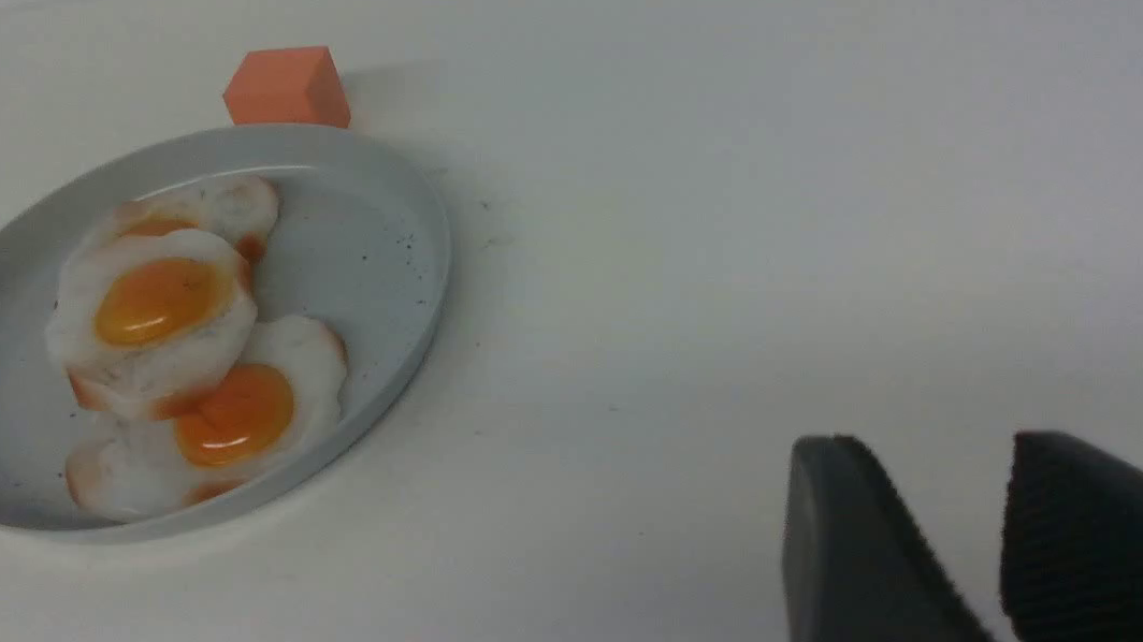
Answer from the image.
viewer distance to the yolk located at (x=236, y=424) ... 0.30m
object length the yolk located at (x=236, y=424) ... 0.04m
